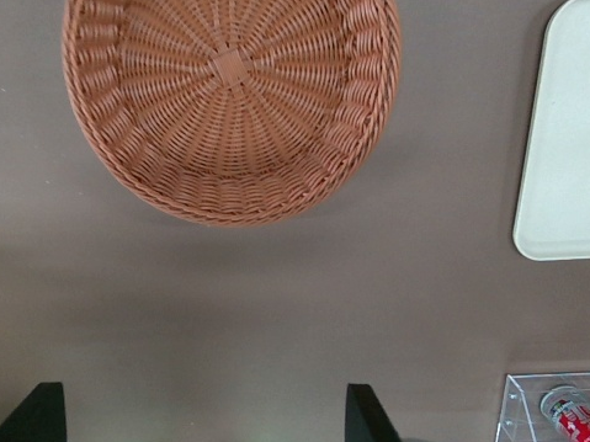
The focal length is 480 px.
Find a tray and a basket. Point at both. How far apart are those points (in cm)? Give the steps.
Tray: pixel (586, 121), depth ~ 47.6 cm
Basket: pixel (217, 201), depth ~ 47.6 cm
Offset in the image plane ~ 37.9 cm
Depth offset = 47.6 - 47.6 = 0.0 cm
Distance = sqrt(offset in the image plane**2 + depth offset**2) = sqrt(37.9**2 + 0.0**2) = 37.9 cm
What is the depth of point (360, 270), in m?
0.544
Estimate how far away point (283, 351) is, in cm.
58.7
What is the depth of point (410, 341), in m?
0.578
